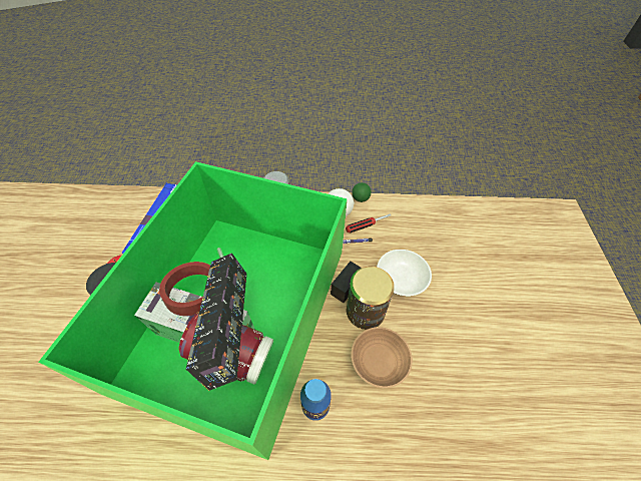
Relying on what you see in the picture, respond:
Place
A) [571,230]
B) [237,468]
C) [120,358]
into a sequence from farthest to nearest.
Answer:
1. [571,230]
2. [120,358]
3. [237,468]

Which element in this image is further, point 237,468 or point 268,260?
point 268,260

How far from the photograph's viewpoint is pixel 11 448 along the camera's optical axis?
0.553 meters

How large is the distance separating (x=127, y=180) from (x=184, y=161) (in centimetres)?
28.7

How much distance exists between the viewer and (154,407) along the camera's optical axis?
0.433 m

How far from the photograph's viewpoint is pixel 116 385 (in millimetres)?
606

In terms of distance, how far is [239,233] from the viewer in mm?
797

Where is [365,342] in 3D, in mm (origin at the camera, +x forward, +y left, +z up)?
(643, -79, -181)

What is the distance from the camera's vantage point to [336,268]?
0.742m

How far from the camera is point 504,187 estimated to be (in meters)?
1.775

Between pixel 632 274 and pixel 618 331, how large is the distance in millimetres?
1094

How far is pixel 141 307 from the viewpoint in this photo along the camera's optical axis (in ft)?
1.935

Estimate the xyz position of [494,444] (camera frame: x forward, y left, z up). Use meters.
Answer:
(0.562, -0.271, -0.318)

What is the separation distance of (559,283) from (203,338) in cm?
69.3

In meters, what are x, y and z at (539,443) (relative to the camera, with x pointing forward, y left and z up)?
(0.564, -0.342, -0.317)

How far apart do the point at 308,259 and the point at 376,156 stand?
1279 millimetres

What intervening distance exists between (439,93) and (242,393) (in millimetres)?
2206

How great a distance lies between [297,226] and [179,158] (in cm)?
138.9

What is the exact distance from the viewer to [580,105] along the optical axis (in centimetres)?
219.2

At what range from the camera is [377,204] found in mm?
855

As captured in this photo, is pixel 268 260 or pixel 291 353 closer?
pixel 291 353

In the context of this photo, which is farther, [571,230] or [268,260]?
[571,230]

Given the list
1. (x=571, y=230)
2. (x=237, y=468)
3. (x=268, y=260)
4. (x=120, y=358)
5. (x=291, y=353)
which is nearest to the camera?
(x=291, y=353)
